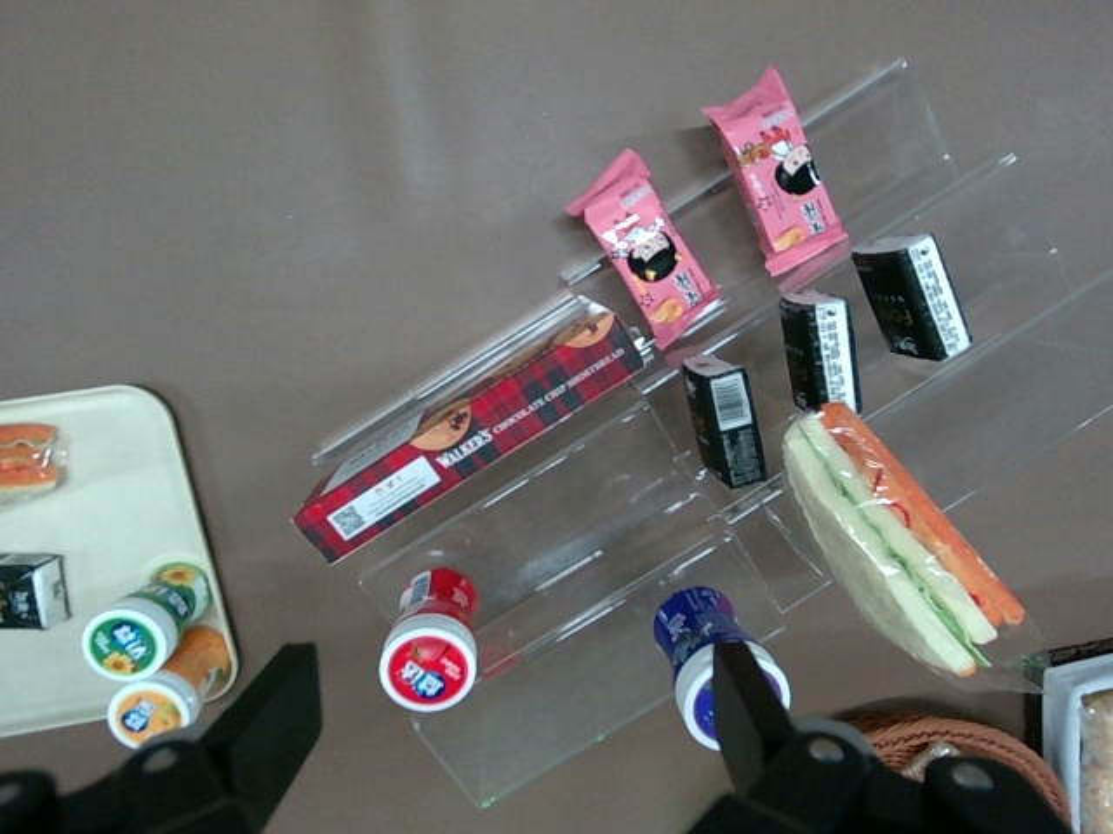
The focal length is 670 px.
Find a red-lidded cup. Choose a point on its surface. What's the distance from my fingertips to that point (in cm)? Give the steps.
Where the fingertips would meet: at (522, 648), depth ≈ 15.5 cm
Red-lidded cup: at (428, 638), depth ≈ 37.5 cm
Forward = object depth - fingertip depth = 37.5 - 15.5 = 22.0 cm
Right of the fingertips ≈ -6.6 cm
Down from the fingertips ≈ 7.1 cm
Distance = √(forward² + right² + down²) = √(22.0² + (-6.6)² + 7.1²) = 24.0 cm
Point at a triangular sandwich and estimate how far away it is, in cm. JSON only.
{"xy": [898, 537], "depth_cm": 34.0}
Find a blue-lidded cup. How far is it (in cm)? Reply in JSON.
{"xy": [699, 645], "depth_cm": 34.8}
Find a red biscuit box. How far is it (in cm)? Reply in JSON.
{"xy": [468, 449], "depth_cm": 41.5}
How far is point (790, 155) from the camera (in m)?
0.437
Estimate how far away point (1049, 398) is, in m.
0.564
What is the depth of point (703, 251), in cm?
50.8
